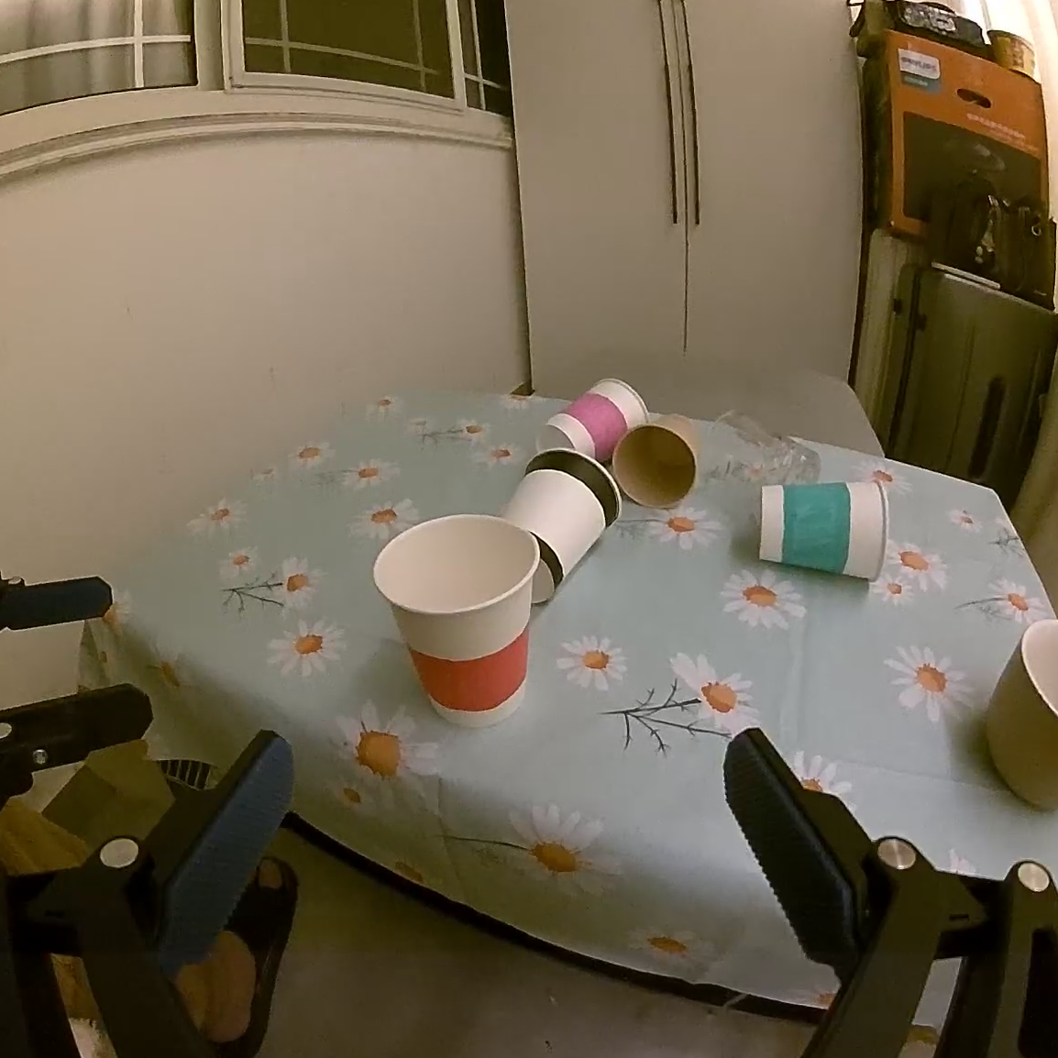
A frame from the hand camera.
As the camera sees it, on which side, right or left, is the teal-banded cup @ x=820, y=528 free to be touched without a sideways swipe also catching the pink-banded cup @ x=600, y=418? Right
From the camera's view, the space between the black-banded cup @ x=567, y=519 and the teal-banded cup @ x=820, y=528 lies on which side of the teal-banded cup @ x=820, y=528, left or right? Left
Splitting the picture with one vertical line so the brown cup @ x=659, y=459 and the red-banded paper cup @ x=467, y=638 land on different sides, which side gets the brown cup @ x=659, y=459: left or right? Right
